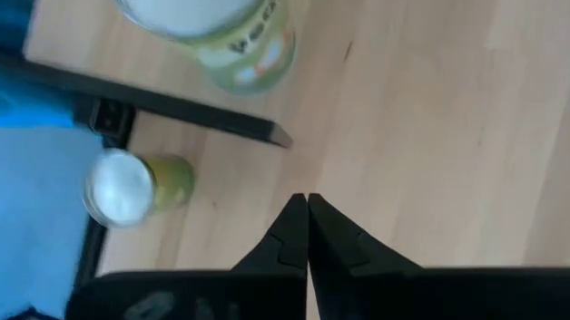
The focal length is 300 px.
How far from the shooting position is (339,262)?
0.064 meters

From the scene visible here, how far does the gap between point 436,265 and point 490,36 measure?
0.256m

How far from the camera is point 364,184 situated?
332 mm

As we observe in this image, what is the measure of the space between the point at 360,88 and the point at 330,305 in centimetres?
29.0

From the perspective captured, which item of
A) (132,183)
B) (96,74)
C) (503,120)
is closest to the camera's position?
(96,74)

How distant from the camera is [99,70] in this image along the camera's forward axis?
0.208 meters

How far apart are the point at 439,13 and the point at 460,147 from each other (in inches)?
5.90

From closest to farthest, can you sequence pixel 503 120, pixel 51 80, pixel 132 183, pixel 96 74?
pixel 51 80 → pixel 96 74 → pixel 132 183 → pixel 503 120

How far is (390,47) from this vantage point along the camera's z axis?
328 mm

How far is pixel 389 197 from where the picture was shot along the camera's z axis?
32.9 centimetres

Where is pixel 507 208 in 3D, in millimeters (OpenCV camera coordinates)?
(241, 53, 316)

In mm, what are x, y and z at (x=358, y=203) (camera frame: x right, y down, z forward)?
(82, 49, 333)

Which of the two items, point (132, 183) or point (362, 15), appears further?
point (362, 15)

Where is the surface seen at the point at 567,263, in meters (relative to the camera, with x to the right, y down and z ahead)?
(0.297, 0.109, 0.310)

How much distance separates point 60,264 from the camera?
128.3cm

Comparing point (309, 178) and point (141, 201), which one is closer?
point (141, 201)

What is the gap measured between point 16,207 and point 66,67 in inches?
61.04

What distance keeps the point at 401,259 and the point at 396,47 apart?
1.048 feet

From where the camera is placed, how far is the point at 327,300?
8.2 centimetres

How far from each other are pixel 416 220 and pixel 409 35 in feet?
0.676

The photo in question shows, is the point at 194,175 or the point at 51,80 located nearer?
the point at 51,80

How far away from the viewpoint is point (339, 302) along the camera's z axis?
0.232ft

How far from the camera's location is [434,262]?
1.066ft
